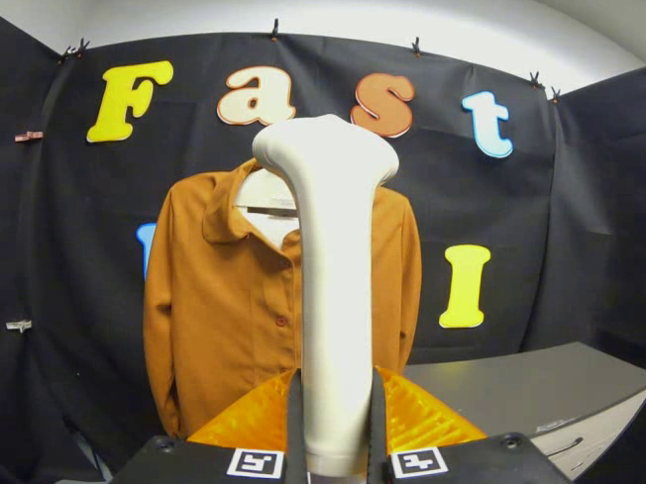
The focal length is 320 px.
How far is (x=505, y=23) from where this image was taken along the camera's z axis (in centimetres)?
99.9

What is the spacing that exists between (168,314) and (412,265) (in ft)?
1.343

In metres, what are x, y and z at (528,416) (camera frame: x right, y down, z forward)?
(0.313, 0.318, 0.357)

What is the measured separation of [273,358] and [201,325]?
0.418 ft

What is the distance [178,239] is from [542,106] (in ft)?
4.631

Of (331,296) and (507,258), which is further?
(507,258)

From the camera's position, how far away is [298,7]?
891mm

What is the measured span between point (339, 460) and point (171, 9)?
4.835 feet

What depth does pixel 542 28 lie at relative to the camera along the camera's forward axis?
102.3cm

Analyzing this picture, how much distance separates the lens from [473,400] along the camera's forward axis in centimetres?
44.2

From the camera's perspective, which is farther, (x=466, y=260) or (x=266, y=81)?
(x=466, y=260)

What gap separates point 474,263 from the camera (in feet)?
3.242

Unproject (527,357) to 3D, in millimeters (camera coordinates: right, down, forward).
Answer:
(449, 303, 574)

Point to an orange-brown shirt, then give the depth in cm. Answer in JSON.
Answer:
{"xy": [224, 297], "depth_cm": 47.3}

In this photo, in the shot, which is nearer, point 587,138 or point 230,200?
point 230,200

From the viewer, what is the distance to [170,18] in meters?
0.829

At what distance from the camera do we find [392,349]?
0.483 meters

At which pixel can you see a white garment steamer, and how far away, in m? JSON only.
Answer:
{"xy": [333, 276], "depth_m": 0.124}

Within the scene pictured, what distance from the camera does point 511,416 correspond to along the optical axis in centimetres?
36.8
